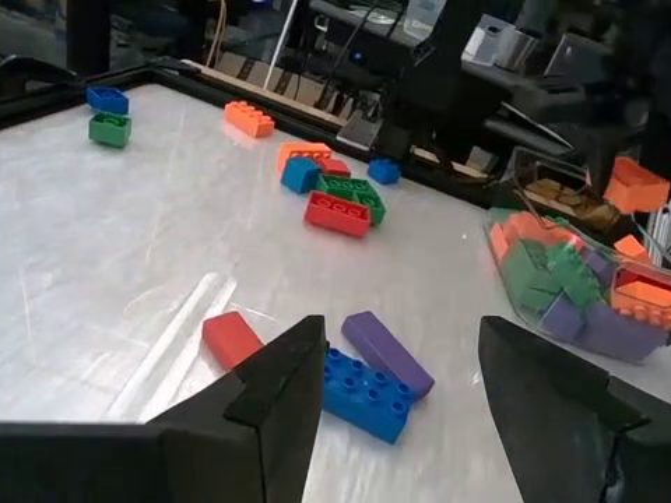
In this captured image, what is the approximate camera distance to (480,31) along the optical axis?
913 millimetres

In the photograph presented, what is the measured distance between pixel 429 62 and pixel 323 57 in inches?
18.90

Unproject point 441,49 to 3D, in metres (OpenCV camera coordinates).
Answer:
(0.130, -0.248, 0.553)

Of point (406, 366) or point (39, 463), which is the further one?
point (406, 366)

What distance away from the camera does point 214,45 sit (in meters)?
2.154

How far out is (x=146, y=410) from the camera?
0.804 feet

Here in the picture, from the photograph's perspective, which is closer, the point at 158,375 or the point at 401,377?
the point at 158,375

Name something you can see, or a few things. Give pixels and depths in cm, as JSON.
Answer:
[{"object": "purple block", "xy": [386, 351], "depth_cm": 31.5}]

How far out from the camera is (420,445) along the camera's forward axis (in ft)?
0.912

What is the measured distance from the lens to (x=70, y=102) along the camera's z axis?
50.6 cm

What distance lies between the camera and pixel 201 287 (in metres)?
0.337

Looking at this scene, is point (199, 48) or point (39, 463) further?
point (199, 48)

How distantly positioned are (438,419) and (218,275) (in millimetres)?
192

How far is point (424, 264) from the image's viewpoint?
466 mm

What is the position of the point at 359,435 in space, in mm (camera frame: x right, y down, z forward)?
(15, 111, 271)

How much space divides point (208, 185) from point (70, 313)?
21.3 centimetres

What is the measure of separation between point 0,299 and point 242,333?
14.5 cm

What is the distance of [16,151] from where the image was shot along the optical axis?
407 millimetres
